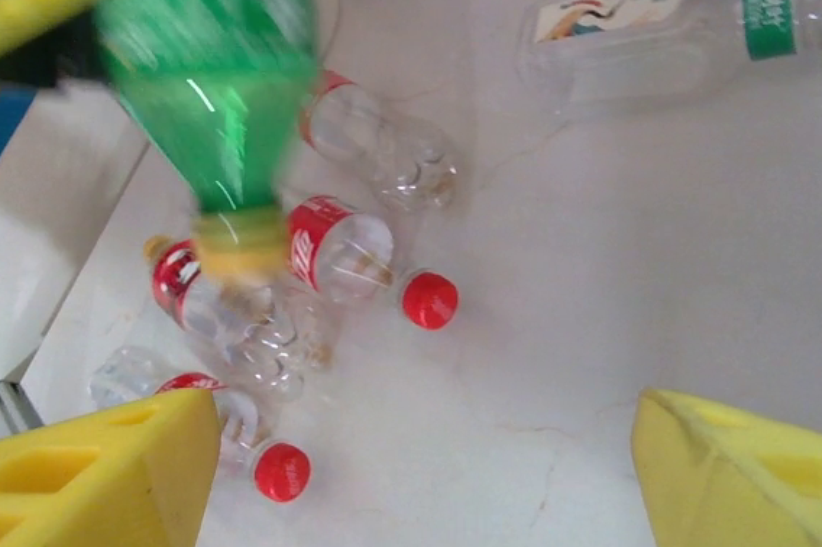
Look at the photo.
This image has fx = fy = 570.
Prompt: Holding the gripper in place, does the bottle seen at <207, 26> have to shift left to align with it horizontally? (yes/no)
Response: no

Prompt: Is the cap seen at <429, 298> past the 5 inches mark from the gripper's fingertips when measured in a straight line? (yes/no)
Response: yes

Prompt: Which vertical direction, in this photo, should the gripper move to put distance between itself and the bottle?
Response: down

